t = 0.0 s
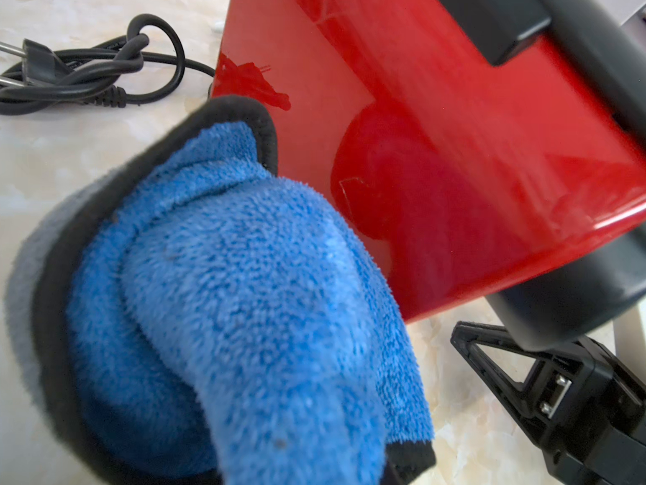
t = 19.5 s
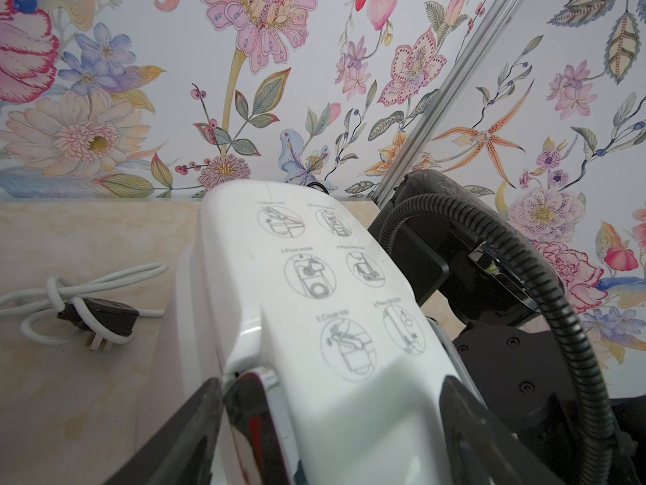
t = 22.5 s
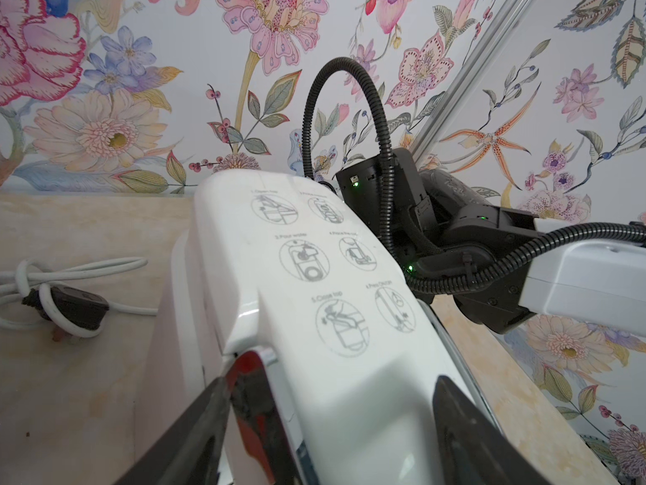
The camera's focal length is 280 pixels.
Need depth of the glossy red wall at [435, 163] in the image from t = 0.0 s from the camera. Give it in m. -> Around 0.093 metres
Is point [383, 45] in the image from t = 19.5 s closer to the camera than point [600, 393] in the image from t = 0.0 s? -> No
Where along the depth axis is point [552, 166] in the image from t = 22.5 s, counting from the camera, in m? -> Around 0.553 metres
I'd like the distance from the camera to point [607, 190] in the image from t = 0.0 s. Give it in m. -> Around 0.069 metres
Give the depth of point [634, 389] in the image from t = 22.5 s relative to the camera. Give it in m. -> Around 0.493 metres
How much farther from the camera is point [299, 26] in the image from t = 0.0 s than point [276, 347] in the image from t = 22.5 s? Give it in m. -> 0.034 metres
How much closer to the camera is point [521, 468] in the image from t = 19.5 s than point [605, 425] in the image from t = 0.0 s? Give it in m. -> 0.091 metres
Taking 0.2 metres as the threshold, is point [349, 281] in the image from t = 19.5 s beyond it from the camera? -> No
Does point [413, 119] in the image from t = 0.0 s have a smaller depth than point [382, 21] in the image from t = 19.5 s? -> Yes
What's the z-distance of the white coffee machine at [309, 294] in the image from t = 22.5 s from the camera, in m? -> Around 0.109 metres
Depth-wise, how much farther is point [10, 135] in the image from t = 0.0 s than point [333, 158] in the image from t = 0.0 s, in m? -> Around 0.055 metres
